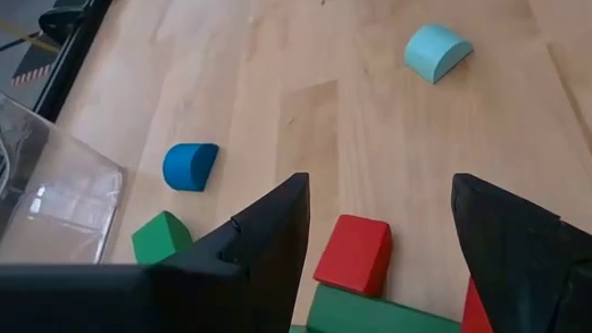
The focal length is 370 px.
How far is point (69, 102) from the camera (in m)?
0.422
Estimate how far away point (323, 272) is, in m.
0.184
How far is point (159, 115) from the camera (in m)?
0.342
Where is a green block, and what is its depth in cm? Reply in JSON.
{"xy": [163, 236], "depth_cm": 24.0}
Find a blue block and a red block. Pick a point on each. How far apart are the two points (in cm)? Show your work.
Blue block: at (190, 157), depth: about 26.9 cm
Red block: at (351, 268), depth: about 18.1 cm
Difference across the image: about 12.7 cm
Depth difference = 26.9 - 18.1 = 8.8 cm
Total distance = sqrt(difference across the image^2 + depth difference^2) = sqrt(12.7^2 + 8.8^2) = 15.5 cm
